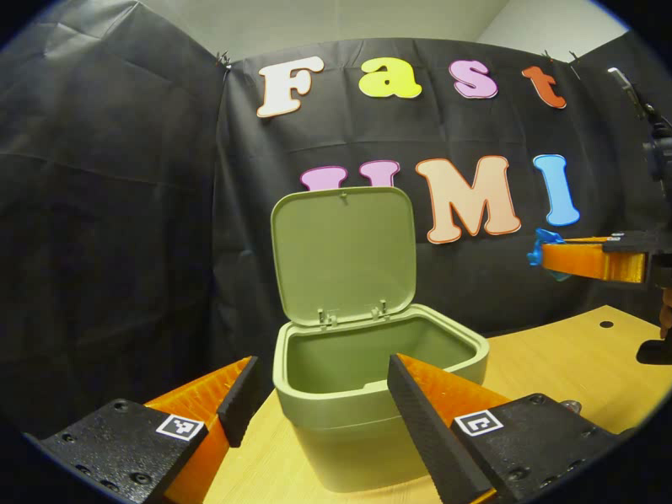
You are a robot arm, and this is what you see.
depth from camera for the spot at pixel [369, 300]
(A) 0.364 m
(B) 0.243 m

(A)

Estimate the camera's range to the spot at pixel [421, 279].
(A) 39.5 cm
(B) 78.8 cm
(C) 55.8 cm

(B)

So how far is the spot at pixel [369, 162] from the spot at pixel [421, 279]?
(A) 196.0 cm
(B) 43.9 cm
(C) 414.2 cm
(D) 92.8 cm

(B)

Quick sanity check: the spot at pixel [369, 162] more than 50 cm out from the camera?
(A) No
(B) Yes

(B)

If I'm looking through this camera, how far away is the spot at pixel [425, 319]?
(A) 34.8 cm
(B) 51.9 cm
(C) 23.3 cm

(A)

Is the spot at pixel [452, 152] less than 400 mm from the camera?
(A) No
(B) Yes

(A)

